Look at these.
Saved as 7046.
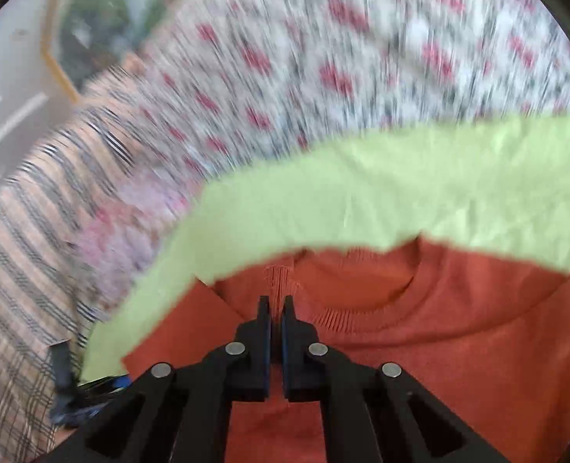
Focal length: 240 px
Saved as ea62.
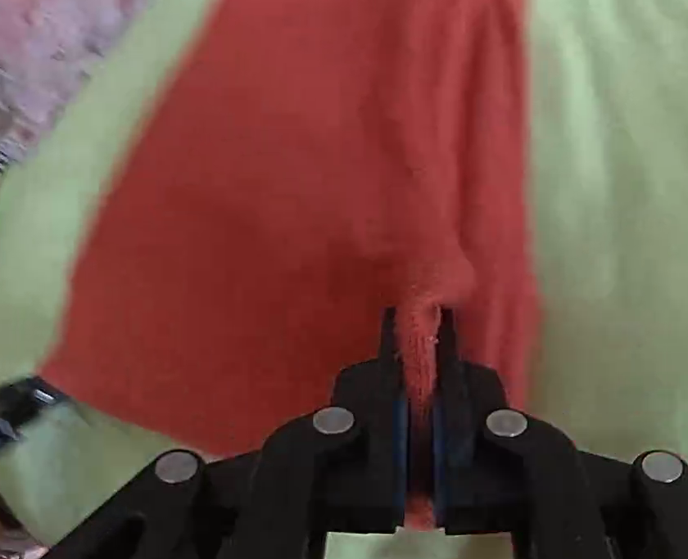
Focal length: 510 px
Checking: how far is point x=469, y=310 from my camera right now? around 13.2 cm
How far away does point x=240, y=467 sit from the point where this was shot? around 8.2 cm
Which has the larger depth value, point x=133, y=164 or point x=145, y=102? point x=145, y=102
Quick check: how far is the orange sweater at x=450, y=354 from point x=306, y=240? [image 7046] around 19.1 cm
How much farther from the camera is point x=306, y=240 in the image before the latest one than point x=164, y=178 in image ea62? 3.9 cm
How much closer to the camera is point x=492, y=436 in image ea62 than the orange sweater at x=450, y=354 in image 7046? 3.9 cm
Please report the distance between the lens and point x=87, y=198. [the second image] around 38.8 cm
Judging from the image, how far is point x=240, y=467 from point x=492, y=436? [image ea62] around 4.2 cm
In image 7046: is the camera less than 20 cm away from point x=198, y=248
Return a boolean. false
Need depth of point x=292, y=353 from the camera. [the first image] around 8.3 cm
